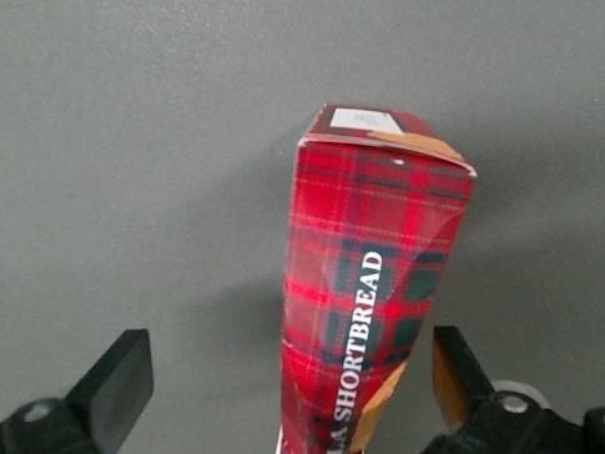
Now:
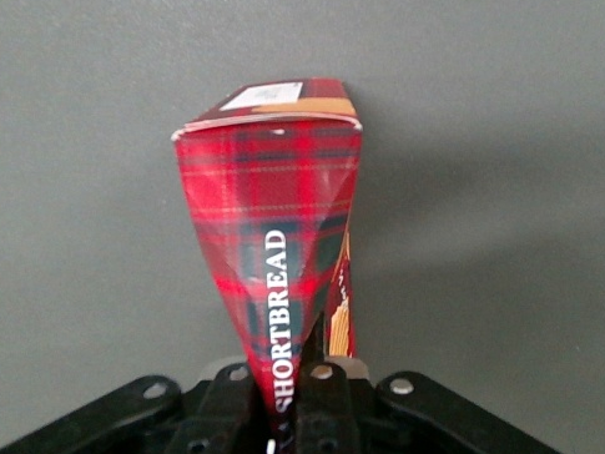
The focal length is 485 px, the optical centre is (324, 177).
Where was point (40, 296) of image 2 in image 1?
[37, 317]
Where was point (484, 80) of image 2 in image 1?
[466, 95]
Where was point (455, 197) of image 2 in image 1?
hidden
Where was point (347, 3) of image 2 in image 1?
[327, 23]
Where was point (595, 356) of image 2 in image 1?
[589, 366]
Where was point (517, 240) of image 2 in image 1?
[505, 252]
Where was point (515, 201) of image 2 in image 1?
[502, 213]
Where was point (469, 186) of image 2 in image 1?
hidden
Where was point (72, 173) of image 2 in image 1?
[65, 197]
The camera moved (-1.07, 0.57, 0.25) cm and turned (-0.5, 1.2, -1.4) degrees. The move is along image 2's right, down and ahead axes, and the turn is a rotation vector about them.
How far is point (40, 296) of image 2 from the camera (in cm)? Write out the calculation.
Same point in image 1: (37, 317)
Lens distortion: small
Corrected for the turn = (37, 317) rotated by (0.5, -1.2, 1.4) degrees = (20, 307)
Shift in x = 20 − 40 = -20 px
Pixels from centre = 20 − 324 = -304 px
Depth = (focal length × move right − pixels from centre × move ahead) / shift = (485 × (-1.07) − (-304) × 0.25) / (-20) = (-518.95 − (-76)) / (-20) = -442.95 / (-20) = 22.1 cm
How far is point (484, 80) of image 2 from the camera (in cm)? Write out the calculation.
Same point in image 1: (466, 95)
Lens distortion: small
Corrected for the turn = (466, 95) rotated by (0.5, -1.2, 1.4) degrees = (457, 94)
Shift in x = 457 − 484 = -27 px
Pixels from centre = 457 − 324 = 133 px
Depth = (focal length × move right − pixels from centre × move ahead) / shift = (485 × (-1.07) − 133 × 0.25) / (-27) = (-518.95 − 33.25) / (-27) = -552.2 / (-27) = 20.5 cm
